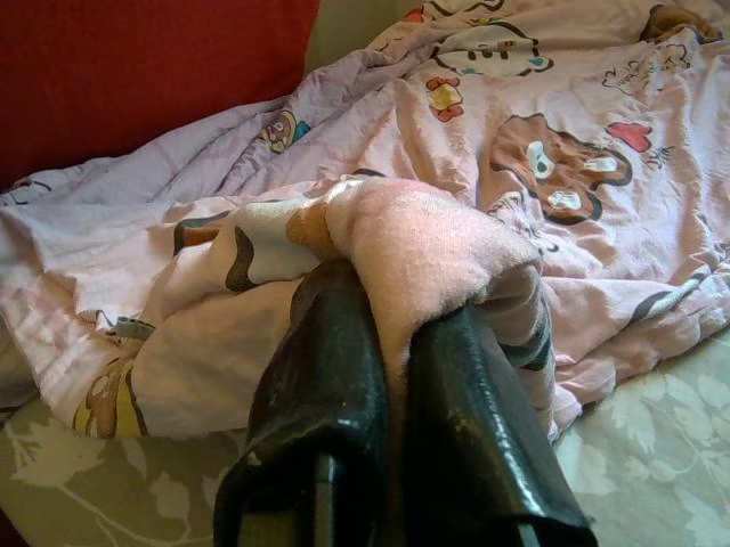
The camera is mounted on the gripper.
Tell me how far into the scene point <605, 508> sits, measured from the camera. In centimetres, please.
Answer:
around 35 centimeters
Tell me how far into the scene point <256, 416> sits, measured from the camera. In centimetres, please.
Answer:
around 6 centimeters
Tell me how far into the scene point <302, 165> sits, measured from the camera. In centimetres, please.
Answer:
around 61 centimeters
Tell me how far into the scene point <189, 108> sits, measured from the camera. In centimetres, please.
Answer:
around 61 centimeters
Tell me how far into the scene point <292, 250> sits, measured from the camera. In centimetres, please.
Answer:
around 10 centimeters
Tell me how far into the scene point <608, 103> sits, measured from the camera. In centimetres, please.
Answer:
around 73 centimeters
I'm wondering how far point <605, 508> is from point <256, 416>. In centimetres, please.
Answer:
around 39 centimeters
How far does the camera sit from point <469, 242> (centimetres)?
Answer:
around 7 centimeters
